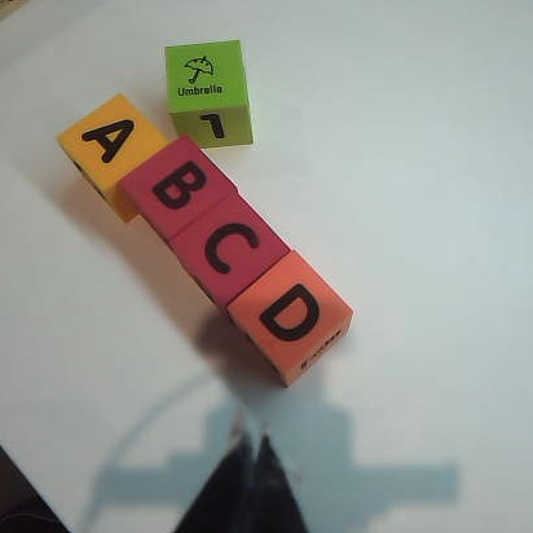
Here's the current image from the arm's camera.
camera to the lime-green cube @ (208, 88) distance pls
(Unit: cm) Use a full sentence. The lime-green cube @ (208, 88) appears at a camera distance of 38.1cm.
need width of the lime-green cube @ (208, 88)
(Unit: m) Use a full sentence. Edge to edge, the lime-green cube @ (208, 88) spans 0.051m.
